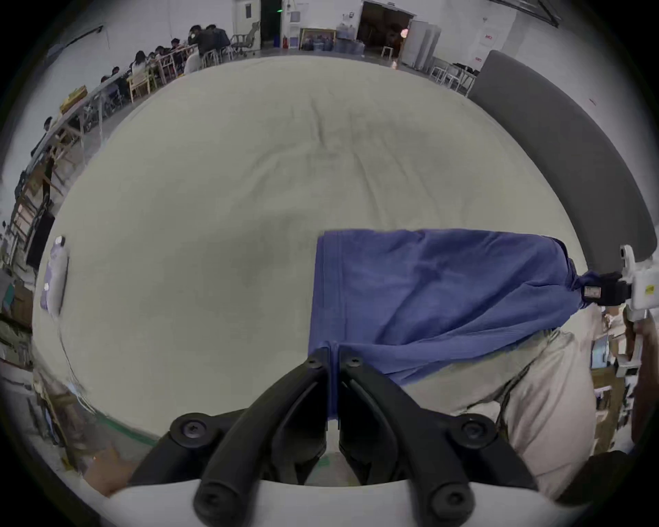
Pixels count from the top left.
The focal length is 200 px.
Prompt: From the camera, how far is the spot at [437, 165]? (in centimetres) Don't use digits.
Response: Twenty-nine centimetres

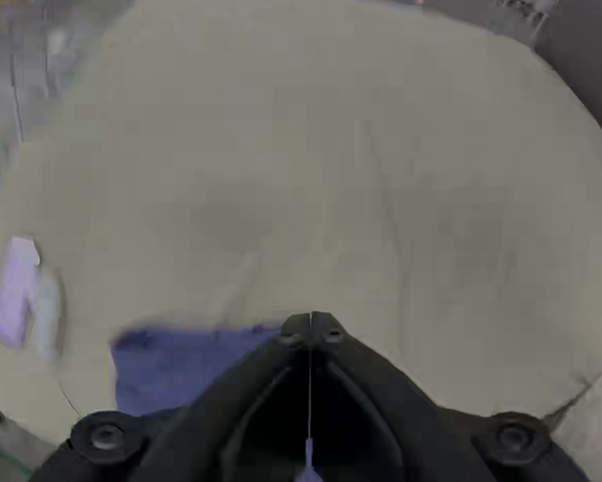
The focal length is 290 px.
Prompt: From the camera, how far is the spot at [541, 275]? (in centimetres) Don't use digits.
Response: Forty-two centimetres

